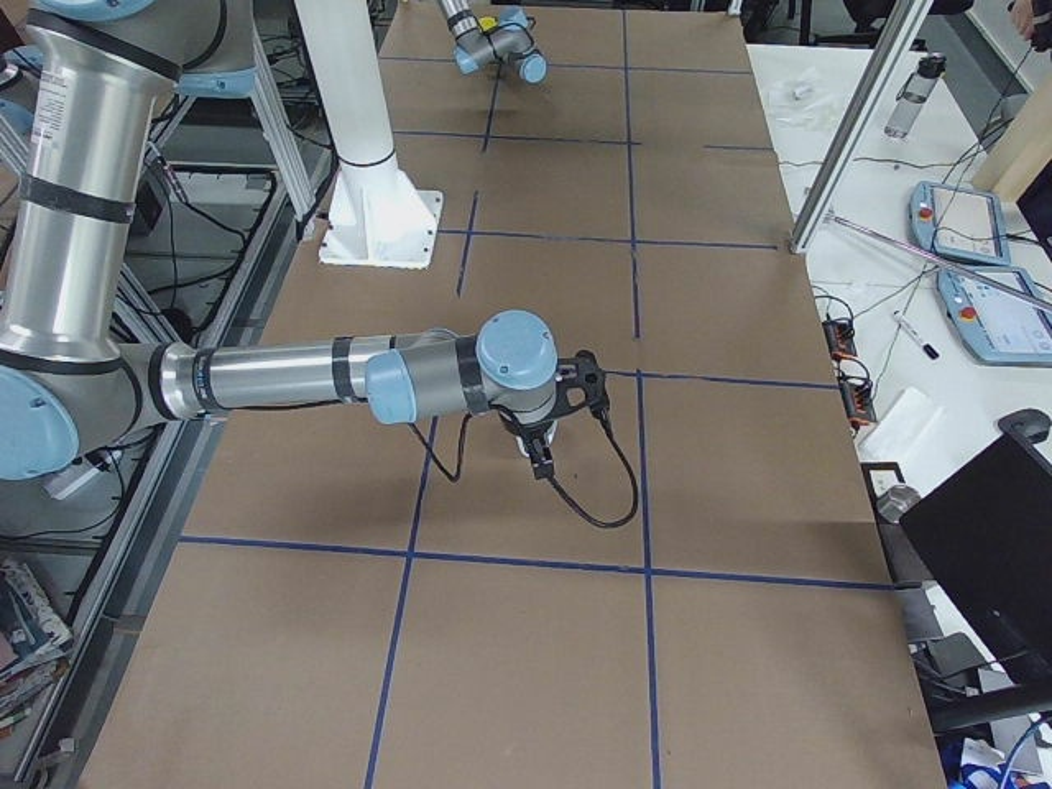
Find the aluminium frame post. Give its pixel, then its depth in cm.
(903, 28), 101.7 cm
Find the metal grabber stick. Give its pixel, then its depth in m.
(876, 235), 1.631 m
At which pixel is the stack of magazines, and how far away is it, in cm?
(33, 638), 152.0 cm
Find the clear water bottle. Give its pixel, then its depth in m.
(918, 87), 1.811 m
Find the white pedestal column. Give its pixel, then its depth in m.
(375, 216), 1.370 m
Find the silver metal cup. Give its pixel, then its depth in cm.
(896, 500), 109.9 cm
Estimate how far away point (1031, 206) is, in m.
1.738
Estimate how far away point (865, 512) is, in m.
1.075
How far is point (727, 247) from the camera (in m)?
1.457
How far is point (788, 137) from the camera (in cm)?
189.4
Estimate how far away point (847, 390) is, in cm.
128.6
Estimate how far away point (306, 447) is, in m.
1.143
